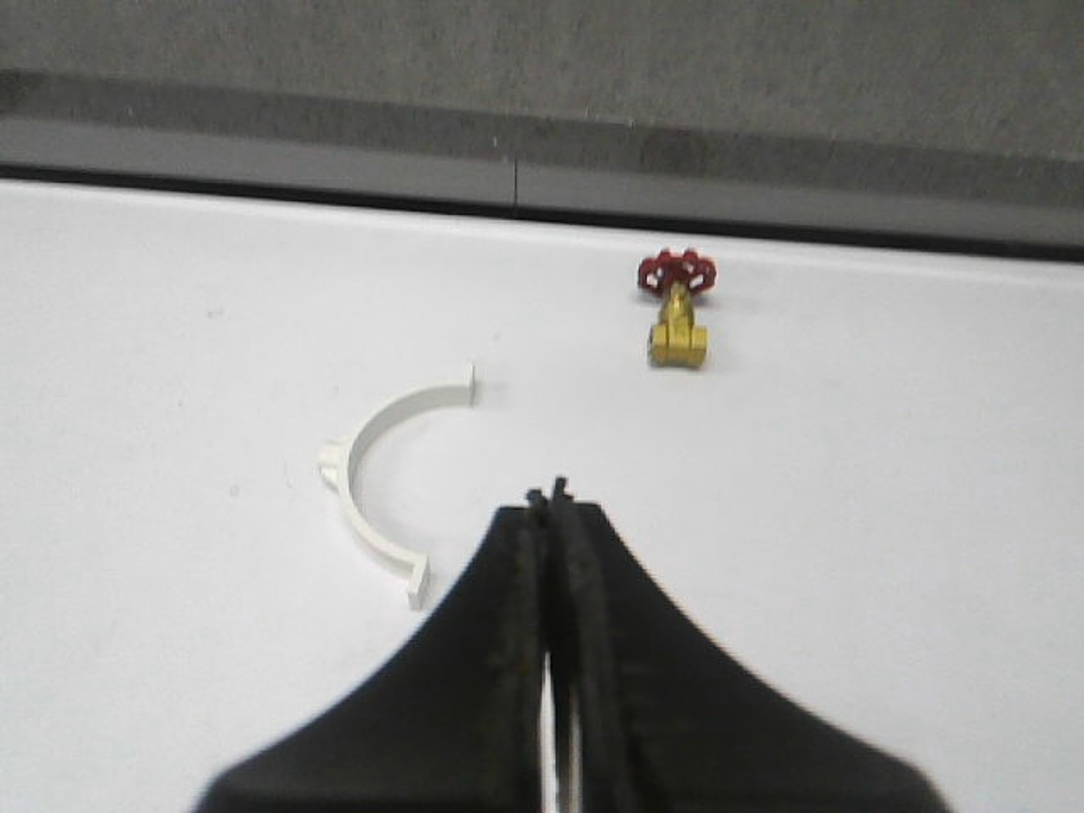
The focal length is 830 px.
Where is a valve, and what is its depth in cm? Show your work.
Pixel: (674, 278)
Endpoints: (677, 256), (677, 365)
Size in the image = 365 - 256 = 109 px
Real size ~ 7.1 cm
Distance = focal length * real size / size in the image = 830 * 7.1 / 109 = 54.1 cm
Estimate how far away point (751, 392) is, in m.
0.52
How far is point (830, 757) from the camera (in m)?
0.06
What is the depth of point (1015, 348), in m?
0.55
